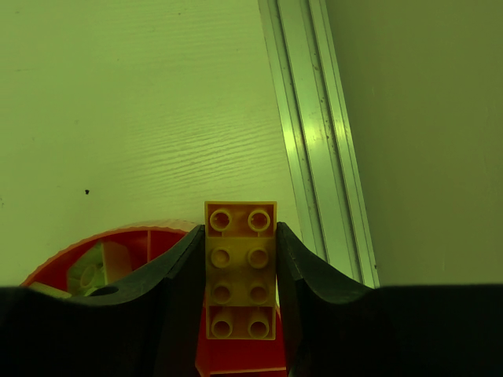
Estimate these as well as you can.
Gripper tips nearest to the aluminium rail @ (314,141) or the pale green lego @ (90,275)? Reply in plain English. That would be the pale green lego.
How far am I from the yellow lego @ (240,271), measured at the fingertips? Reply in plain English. Around 0.8 inches, I'd say.
